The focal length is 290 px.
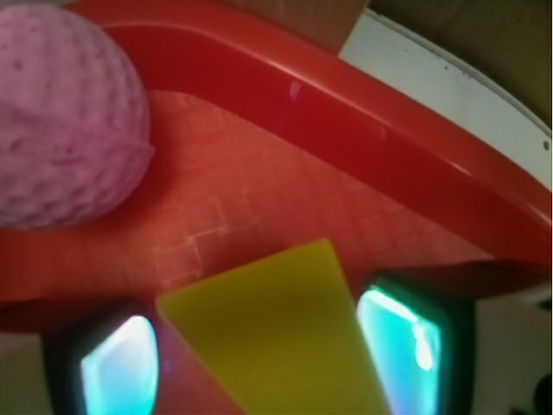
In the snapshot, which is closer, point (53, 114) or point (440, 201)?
point (53, 114)

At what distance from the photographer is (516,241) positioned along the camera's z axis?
72 mm

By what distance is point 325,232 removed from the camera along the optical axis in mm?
74

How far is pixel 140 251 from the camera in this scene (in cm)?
6.6

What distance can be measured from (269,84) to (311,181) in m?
0.026

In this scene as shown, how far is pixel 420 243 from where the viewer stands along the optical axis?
0.254ft

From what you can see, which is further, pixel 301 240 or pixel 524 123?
pixel 524 123

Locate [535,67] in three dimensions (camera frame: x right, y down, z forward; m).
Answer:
(0.089, -0.047, 0.080)

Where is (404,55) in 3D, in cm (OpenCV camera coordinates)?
(4.6, -5.0, 8.8)

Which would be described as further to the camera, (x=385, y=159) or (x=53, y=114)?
(x=385, y=159)

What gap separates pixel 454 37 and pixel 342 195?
0.221 ft

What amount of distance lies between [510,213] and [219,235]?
0.072 m

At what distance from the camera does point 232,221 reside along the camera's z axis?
71mm

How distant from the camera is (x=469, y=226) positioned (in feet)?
0.245

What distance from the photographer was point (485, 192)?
0.064m

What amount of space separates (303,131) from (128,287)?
0.056 meters

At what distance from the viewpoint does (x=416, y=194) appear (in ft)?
0.240

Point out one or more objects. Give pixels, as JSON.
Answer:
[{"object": "wedge", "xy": [276, 333]}]
